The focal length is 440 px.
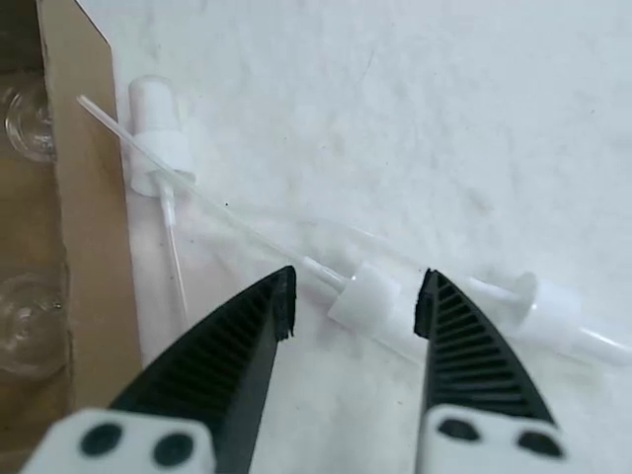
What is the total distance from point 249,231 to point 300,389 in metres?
0.064

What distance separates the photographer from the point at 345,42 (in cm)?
19.8

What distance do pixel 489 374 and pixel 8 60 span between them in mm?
208

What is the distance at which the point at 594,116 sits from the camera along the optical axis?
18.5 centimetres

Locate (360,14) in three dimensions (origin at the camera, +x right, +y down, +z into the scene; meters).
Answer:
(0.016, -0.100, 0.201)

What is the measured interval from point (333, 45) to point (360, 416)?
0.506 feet

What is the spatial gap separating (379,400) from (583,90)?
0.152m

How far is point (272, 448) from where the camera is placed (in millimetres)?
160

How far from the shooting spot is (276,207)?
0.181 m

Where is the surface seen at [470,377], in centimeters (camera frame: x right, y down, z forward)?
(3.1, 3.0, 9.5)

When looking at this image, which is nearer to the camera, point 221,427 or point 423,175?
point 221,427

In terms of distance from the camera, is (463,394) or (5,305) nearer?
(463,394)

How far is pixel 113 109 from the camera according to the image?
0.186 m

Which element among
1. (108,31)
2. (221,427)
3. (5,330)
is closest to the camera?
(221,427)

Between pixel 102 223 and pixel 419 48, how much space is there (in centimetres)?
14.7

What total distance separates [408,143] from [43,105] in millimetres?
151

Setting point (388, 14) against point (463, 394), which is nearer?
point (463, 394)

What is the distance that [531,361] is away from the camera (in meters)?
0.163

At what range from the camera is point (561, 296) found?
0.486 ft

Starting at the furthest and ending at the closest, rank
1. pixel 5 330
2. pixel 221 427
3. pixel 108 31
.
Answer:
pixel 108 31, pixel 5 330, pixel 221 427

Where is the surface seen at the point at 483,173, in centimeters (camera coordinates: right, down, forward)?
(6.4, -2.6, 18.1)

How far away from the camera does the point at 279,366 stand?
0.166 metres

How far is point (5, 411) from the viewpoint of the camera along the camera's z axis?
16.2 centimetres
